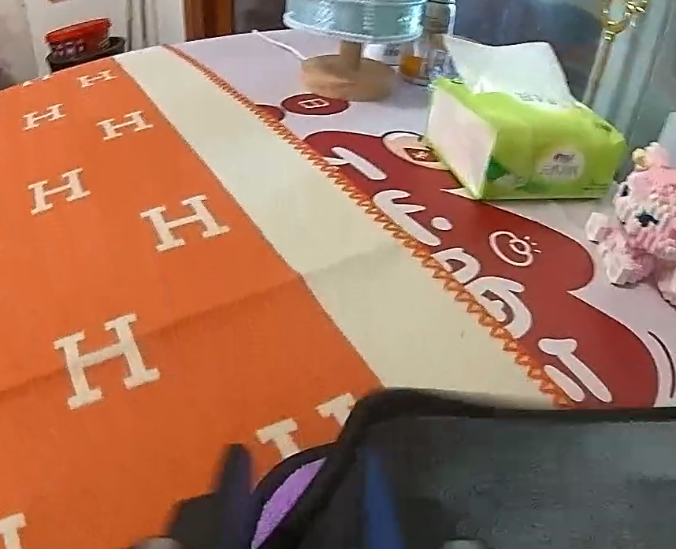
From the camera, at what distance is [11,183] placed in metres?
0.315

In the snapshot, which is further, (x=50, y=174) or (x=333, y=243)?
(x=50, y=174)

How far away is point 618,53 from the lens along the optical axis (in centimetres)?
38.7

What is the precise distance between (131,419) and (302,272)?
4.61 inches

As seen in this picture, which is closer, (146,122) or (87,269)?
(87,269)

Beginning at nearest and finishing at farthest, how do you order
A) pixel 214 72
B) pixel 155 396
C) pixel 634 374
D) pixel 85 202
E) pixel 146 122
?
pixel 155 396
pixel 634 374
pixel 85 202
pixel 146 122
pixel 214 72

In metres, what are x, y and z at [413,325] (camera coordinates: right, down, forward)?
(0.037, 0.025, 0.235)

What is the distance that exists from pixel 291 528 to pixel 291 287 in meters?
0.127

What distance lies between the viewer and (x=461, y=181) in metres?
0.348

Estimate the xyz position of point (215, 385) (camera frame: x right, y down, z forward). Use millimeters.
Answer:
(-52, 47, 199)

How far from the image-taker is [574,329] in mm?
248

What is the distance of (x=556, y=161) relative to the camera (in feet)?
1.054

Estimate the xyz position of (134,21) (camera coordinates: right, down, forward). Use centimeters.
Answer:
(-68.5, -91.4, 143.3)

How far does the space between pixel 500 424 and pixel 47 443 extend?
0.190 meters

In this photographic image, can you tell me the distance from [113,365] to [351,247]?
143mm

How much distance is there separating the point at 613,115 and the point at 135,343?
0.481 metres

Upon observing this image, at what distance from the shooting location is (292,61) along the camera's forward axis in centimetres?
54.2

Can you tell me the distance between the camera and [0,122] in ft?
1.340

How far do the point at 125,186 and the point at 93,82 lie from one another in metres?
0.273

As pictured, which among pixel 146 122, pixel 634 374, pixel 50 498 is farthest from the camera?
pixel 146 122

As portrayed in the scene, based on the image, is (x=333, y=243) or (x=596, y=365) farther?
(x=333, y=243)

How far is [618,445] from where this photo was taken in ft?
0.589

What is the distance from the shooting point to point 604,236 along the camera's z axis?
1.007ft
